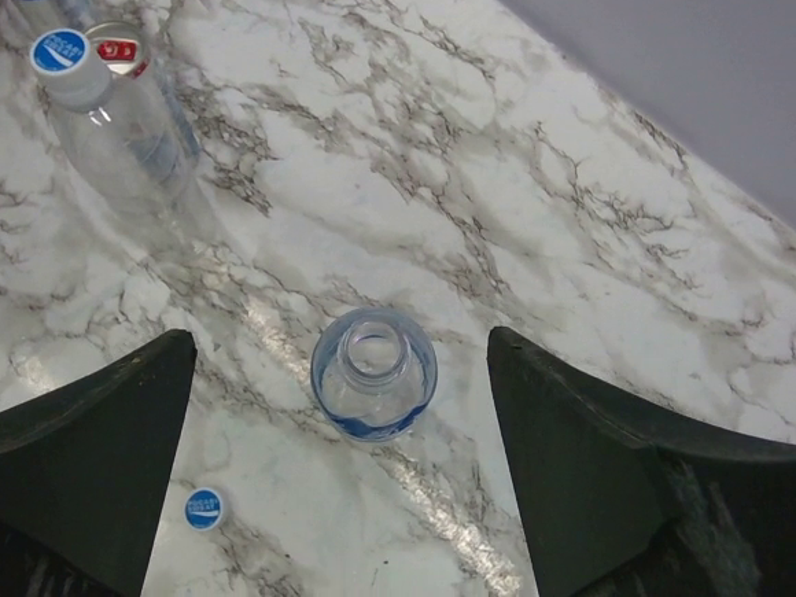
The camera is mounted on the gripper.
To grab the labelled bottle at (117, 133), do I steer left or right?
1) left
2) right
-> 1)
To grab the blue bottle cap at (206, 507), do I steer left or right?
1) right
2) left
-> 2)
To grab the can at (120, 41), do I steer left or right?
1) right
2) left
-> 2)
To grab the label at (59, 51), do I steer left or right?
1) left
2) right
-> 1)
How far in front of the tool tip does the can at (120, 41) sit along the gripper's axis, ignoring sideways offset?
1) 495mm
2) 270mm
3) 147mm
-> 2)
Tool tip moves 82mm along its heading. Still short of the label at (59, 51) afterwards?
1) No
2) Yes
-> 2)
